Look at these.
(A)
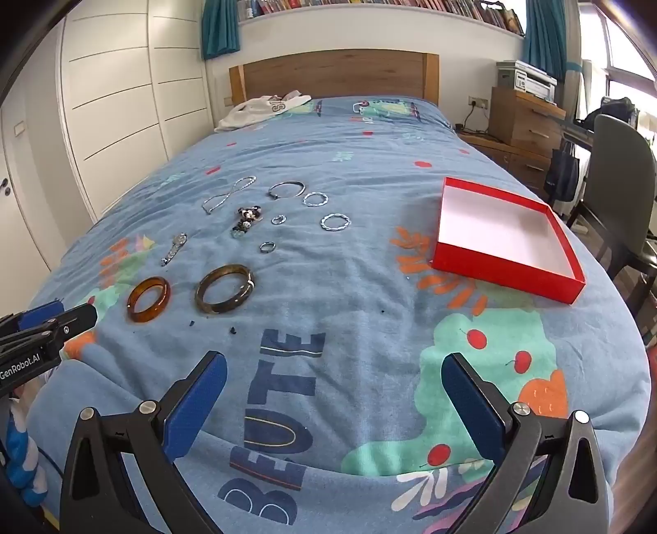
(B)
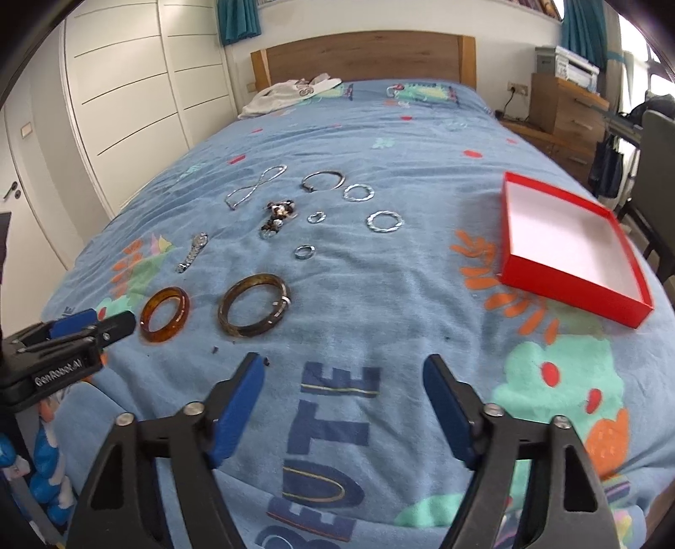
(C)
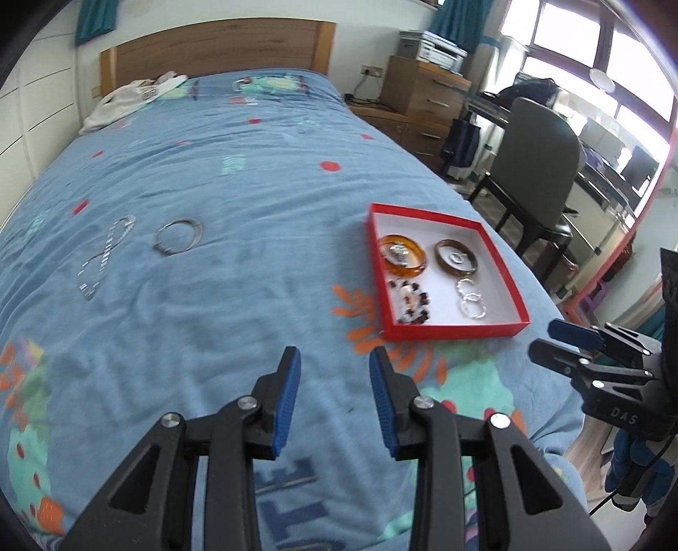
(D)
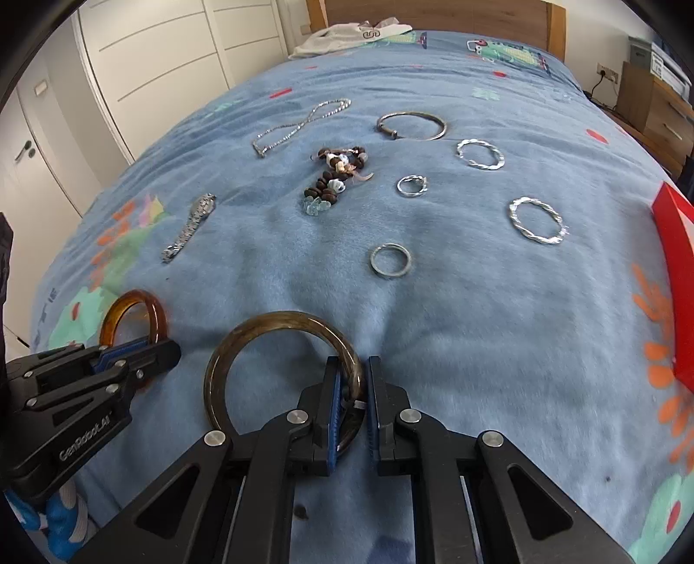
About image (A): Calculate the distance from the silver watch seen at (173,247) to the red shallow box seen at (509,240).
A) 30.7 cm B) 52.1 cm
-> B
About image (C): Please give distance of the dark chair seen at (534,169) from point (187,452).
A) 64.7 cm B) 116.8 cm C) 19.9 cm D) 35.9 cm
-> B
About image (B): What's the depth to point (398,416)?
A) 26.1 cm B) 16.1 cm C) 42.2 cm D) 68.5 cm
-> B
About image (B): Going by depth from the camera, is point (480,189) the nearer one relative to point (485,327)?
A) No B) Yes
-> A
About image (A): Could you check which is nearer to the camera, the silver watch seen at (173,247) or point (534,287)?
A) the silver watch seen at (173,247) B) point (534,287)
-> B
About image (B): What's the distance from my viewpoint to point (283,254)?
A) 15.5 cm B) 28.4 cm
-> B
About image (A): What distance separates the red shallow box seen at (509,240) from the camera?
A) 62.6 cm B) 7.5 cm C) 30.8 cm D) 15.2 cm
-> C
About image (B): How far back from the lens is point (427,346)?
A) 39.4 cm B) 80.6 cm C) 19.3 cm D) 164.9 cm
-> C
